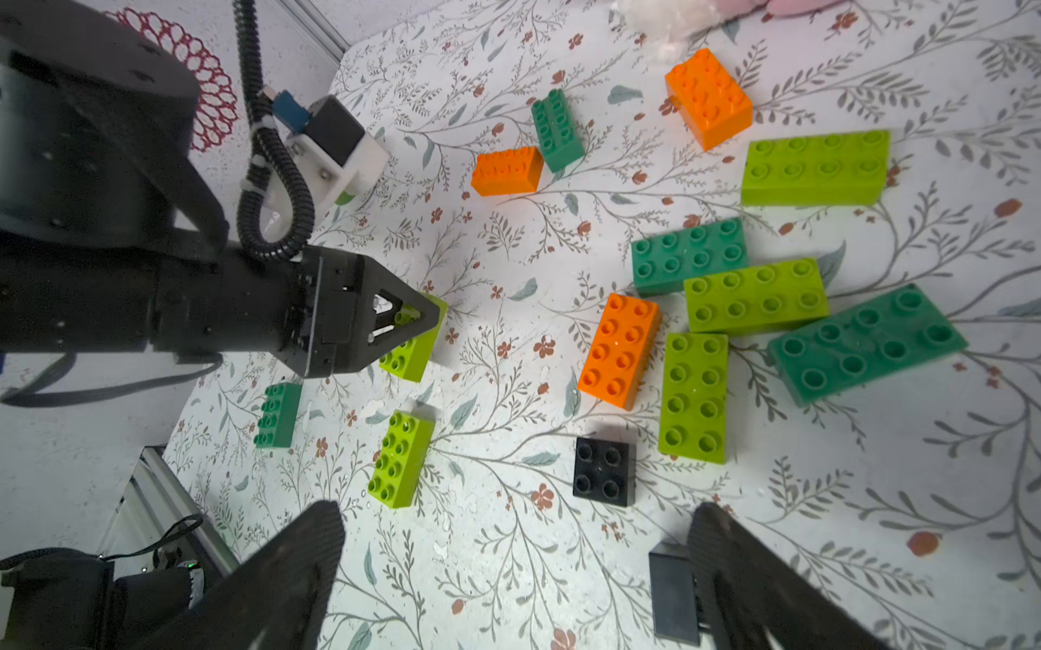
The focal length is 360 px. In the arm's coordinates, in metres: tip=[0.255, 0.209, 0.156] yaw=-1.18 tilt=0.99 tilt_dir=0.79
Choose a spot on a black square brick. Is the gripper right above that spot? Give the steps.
Black square brick: at (603, 472)
Going straight down, the gripper lands at: (648, 509)
Gap right in the picture ≈ -0.017 m
Gap up in the picture ≈ 0.018 m
Picture right, in the arm's axes = (cos(yaw), sin(yaw)) = (cos(-1.18), sin(-1.18)) = (0.381, -0.925)
Picture up, in the arm's axes = (-sin(yaw), cos(yaw)) = (0.925, 0.381)
Move = gap right · picture right + gap up · picture up = -0.017 · (0.381, -0.925) + 0.018 · (0.925, 0.381) = (0.010, 0.023) m
Goal = tip + move = (0.255, 0.209) + (0.010, 0.023) = (0.265, 0.232) m
Length of the move = √(0.010² + 0.023²) = 0.025 m
Lined up (within 0.02 m)? 0.025 ≥ 0.02, so no
